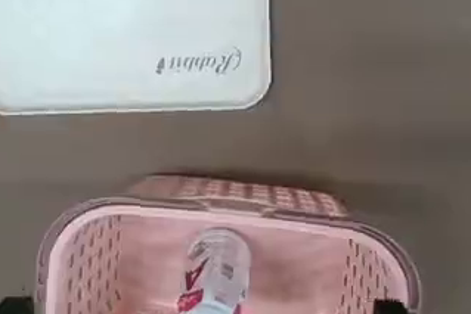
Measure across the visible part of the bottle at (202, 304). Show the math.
Physical size ≈ 4.9 cm
Opposite edges: (180, 300), (239, 312)
Size in the image = √((239 − 180)² + (312 − 300)²) = 60 px
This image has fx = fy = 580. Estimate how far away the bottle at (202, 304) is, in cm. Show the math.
Distance = focal length × physical size ÷ size in the image = 580 × 4.9 ÷ 60 = 47.4 cm
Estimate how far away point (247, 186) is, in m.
0.580
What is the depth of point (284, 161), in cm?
60.3
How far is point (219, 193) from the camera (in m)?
0.510
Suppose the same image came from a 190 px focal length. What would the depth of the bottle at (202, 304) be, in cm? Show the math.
Distance = focal length × physical size ÷ size in the image = 190 × 4.9 ÷ 60 = 15.5 cm
